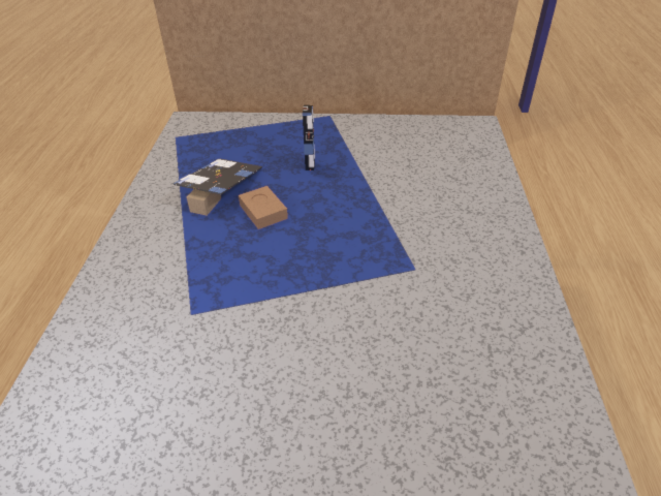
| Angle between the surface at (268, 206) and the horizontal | 2° |
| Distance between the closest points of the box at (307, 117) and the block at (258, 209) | 12.6 centimeters |
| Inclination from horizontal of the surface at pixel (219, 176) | 16° |
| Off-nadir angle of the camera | 48° |
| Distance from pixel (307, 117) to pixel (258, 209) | 23.4 centimeters |
